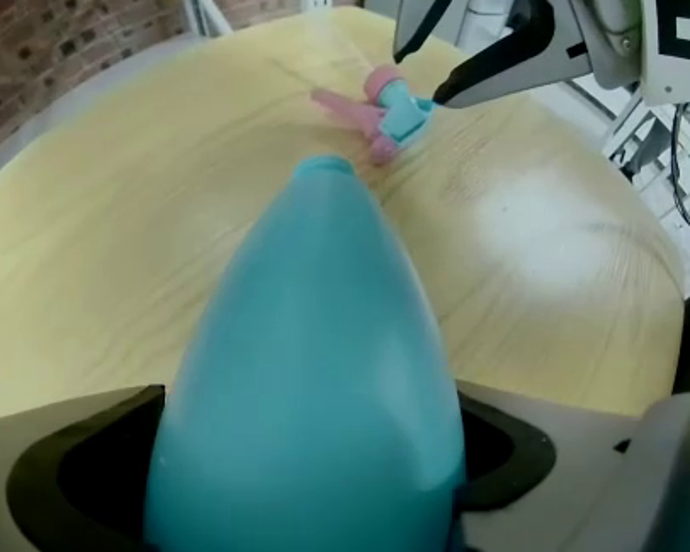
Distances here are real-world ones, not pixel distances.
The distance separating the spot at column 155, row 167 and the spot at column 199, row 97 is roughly 92 mm.
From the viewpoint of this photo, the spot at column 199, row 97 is 178 mm away.
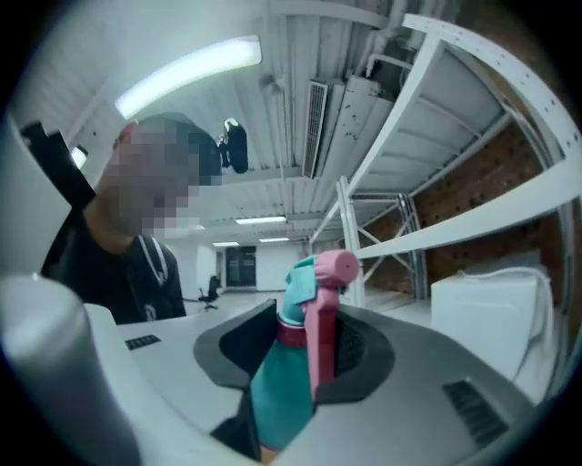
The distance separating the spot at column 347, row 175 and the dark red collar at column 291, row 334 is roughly 2149 mm.
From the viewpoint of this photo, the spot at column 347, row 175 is 1853 mm away.
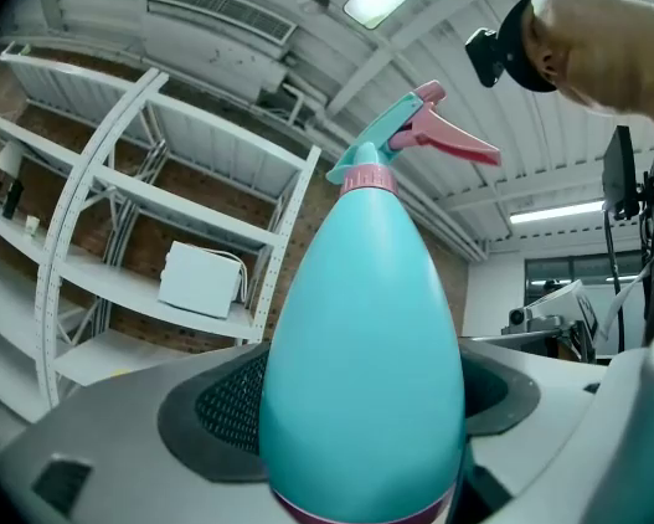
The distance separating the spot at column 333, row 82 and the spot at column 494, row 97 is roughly 1365 mm.
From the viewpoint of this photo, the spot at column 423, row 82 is 968 mm away.
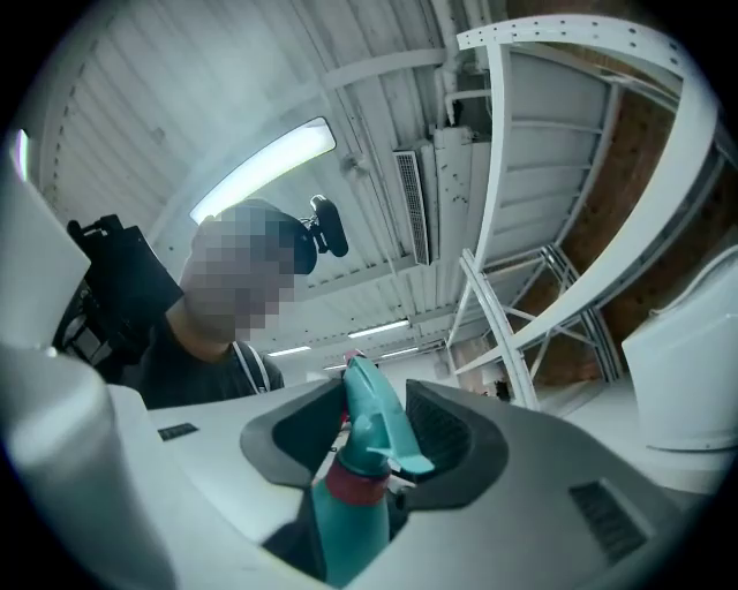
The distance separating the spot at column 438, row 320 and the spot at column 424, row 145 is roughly 4208 mm.
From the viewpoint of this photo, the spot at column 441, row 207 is 1324 mm away.
